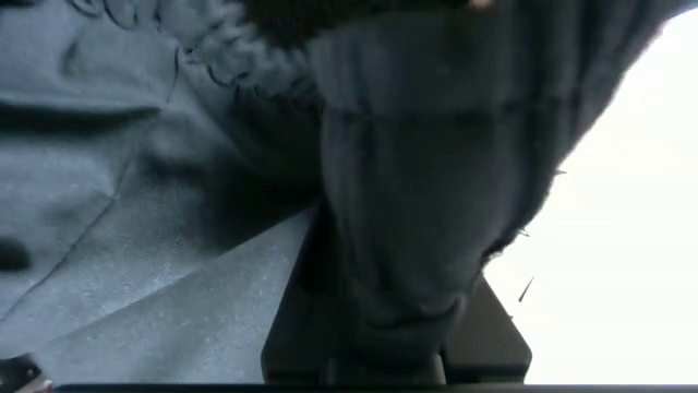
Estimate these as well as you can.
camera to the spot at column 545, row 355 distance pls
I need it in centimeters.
Roughly 117.2 centimeters.

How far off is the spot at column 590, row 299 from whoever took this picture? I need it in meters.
About 1.151 meters from the camera.

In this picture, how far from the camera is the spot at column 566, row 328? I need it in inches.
Around 46.4 inches.

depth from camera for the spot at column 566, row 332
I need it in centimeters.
The camera is 117.4 centimeters from the spot at column 566, row 332.

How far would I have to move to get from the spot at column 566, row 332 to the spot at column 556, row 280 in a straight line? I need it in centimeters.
~17.4 centimeters

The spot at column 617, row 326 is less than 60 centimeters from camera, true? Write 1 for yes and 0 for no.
0

